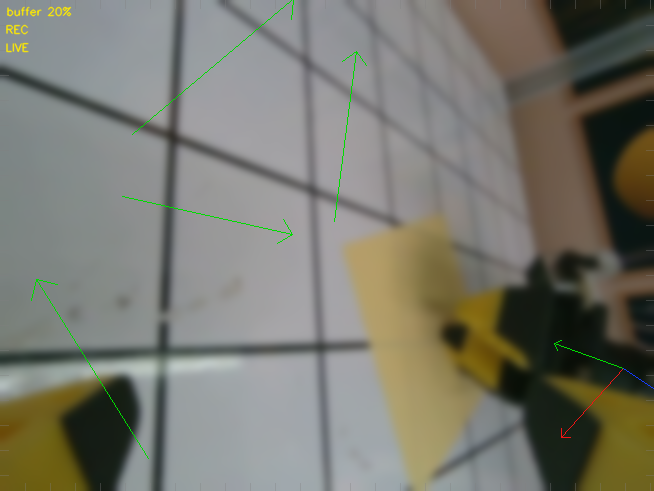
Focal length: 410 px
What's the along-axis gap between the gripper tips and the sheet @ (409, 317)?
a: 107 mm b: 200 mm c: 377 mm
b
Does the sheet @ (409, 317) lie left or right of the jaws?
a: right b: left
a
